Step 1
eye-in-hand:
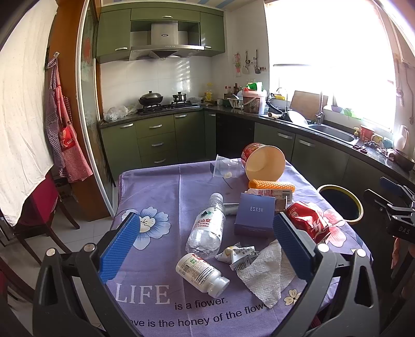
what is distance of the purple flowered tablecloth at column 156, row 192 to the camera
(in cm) 47.2 cm
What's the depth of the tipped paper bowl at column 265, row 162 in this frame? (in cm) 51.1 cm
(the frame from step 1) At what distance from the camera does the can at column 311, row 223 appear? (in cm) 25.7 cm
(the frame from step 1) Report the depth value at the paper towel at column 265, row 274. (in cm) 21.6 cm
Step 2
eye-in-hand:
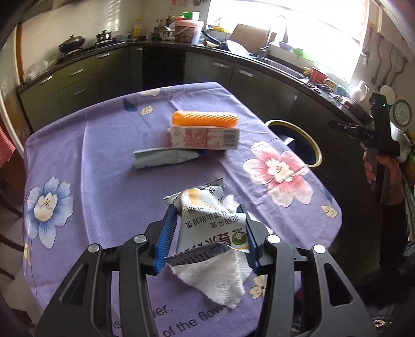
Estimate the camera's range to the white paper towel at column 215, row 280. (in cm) 15.3 cm
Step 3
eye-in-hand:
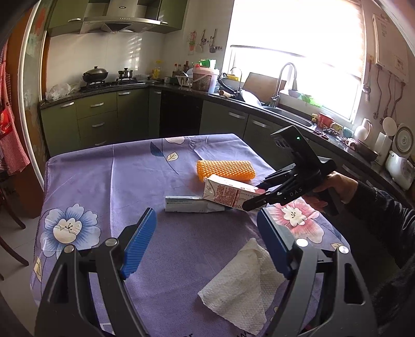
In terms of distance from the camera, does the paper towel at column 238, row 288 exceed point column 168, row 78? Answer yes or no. No
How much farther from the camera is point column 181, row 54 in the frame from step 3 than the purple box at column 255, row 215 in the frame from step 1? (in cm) 141.0 cm
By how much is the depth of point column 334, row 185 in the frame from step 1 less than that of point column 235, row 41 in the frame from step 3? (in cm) 79.8 cm
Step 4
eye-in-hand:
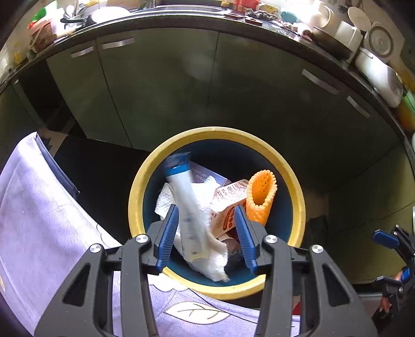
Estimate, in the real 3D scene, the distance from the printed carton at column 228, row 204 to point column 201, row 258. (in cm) 6.9 cm
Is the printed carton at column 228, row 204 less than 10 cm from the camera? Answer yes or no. No
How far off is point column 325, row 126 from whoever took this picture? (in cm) 43.1 cm
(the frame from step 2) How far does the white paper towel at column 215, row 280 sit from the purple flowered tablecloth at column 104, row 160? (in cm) 26.1 cm
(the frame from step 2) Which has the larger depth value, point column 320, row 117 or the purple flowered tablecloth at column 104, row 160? Point column 320, row 117
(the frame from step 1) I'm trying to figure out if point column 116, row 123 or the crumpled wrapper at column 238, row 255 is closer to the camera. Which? The crumpled wrapper at column 238, row 255
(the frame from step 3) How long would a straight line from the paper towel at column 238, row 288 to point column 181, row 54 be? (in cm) 231.4 cm
